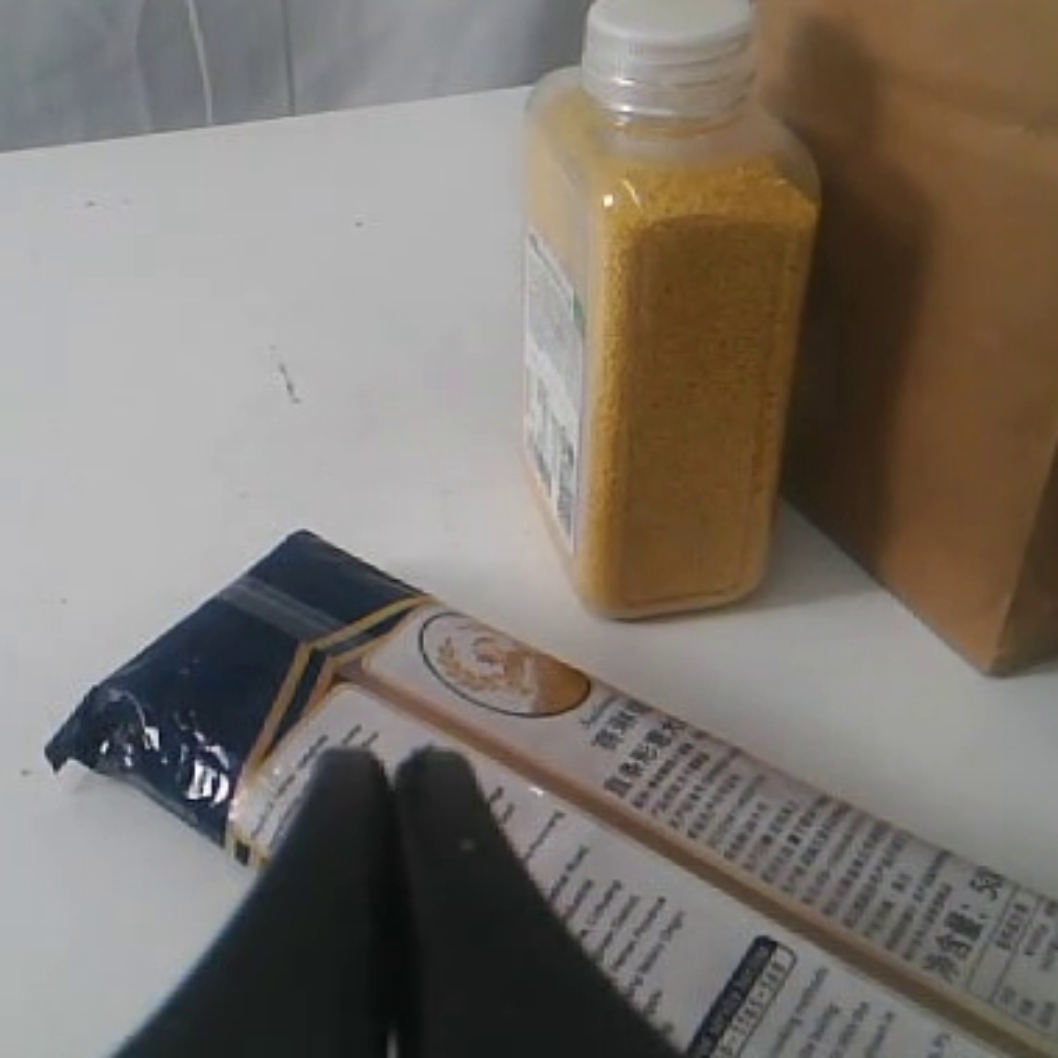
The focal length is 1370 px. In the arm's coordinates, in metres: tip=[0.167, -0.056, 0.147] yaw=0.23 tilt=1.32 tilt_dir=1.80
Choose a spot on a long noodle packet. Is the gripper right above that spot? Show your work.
Long noodle packet: pixel (970, 1045)
Spot straight below the gripper: below the image
Gap right in the image ~ 0.100 m
Gap up in the image ~ 0.061 m
Image right, in the arm's axes = (cos(yaw), sin(yaw)) = (cos(0.23), sin(0.23)) = (0.974, 0.228)
Image up, in the arm's axes = (-sin(yaw), cos(yaw)) = (-0.228, 0.974)
Move = gap right * image right + gap up * image up = 0.100 * (0.974, 0.228) + 0.061 * (-0.228, 0.974) = (0.083, 0.082) m
New position = tip + move = (0.167, -0.056) + (0.083, 0.082) = (0.250, 0.026) m
Length of the move = sqrt(0.083**2 + 0.082**2) = 0.117 m
Lined up (within 0.02 m)? 0.117 >= 0.02, so no
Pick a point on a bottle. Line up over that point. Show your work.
Bottle: pixel (672, 199)
Spot straight below the gripper: below the image
Gap right in the image ~ 0.064 m
Gap up in the image ~ 0.203 m
Image right, in the arm's axes = (cos(yaw), sin(yaw)) = (cos(0.23), sin(0.23)) = (0.974, 0.228)
Image up, in the arm's axes = (-sin(yaw), cos(yaw)) = (-0.228, 0.974)
Move = gap right * image right + gap up * image up = 0.064 * (0.974, 0.228) + 0.203 * (-0.228, 0.974) = (0.016, 0.212) m
New position = tip + move = (0.167, -0.056) + (0.016, 0.212) = (0.183, 0.156) m
Length of the move = sqrt(0.016**2 + 0.212**2) = 0.213 m
Lined up before the move (within 0.02 m)? 0.213 >= 0.02, so no
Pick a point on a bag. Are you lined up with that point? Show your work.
Bag: pixel (1020, 65)
Spot straight below the gripper: below the image
Gap right in the image ~ 0.129 m
Gap up in the image ~ 0.197 m
Image right, in the arm's axes = (cos(yaw), sin(yaw)) = (cos(0.23), sin(0.23)) = (0.974, 0.228)
Image up, in the arm's axes = (-sin(yaw), cos(yaw)) = (-0.228, 0.974)
Move = gap right * image right + gap up * image up = 0.129 * (0.974, 0.228) + 0.197 * (-0.228, 0.974) = (0.081, 0.221) m
New position = tip + move = (0.167, -0.056) + (0.081, 0.221) = (0.248, 0.165) m
Length of the move = sqrt(0.081**2 + 0.221**2) = 0.235 m
Lined up (within 0.02 m)? 0.235 >= 0.02, so no
